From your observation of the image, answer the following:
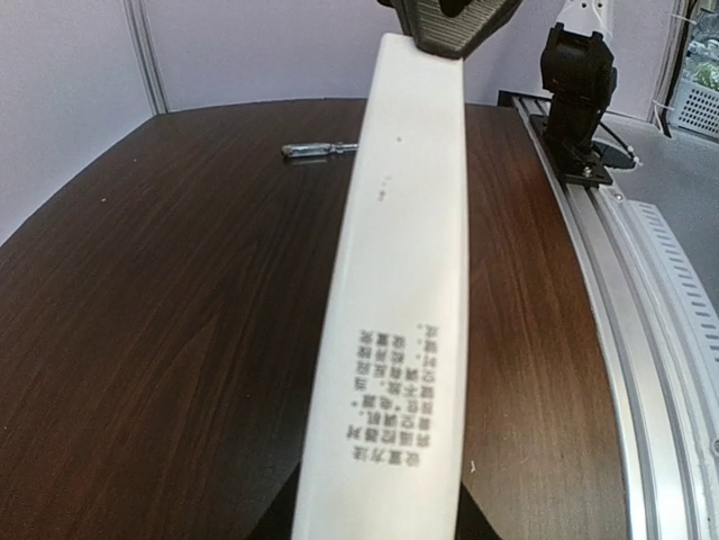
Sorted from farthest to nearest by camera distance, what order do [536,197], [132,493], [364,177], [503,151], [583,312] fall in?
[503,151]
[536,197]
[583,312]
[132,493]
[364,177]

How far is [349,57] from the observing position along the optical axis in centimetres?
59.2

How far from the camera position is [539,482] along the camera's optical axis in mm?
165

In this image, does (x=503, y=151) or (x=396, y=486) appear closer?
(x=396, y=486)

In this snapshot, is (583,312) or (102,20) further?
(102,20)

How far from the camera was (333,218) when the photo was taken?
1.095 ft

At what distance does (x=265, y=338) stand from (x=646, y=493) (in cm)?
25.2

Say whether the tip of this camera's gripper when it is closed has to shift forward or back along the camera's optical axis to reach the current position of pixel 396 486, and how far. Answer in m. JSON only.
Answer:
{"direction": "back", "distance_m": 0.033}

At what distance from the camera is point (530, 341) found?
0.230 meters

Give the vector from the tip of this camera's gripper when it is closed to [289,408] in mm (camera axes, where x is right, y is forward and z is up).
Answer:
(-46, 111, -19)

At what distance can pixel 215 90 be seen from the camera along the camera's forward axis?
0.671 meters

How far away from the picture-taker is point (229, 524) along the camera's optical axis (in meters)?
0.156

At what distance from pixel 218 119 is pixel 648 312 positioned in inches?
25.48

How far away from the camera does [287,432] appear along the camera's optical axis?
0.194 meters

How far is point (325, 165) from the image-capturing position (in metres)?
0.407

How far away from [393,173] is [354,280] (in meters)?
0.029

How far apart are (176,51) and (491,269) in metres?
0.755

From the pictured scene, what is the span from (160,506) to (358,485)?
17.2 cm

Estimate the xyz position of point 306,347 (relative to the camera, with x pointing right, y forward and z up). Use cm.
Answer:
(-4.0, 23.5, -4.1)

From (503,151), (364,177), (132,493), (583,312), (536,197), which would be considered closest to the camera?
(364,177)

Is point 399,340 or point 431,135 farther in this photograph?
point 431,135

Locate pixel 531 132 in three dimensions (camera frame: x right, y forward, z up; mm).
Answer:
(229, 473, 210)

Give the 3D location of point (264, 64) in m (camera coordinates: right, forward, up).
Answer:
(-0.198, 0.621, 0.410)

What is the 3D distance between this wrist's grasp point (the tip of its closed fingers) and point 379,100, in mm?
103

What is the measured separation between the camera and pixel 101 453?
0.178m

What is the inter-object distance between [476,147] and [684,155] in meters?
0.383

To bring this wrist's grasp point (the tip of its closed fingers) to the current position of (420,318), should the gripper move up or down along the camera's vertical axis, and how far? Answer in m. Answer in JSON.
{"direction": "up", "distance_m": 0.046}
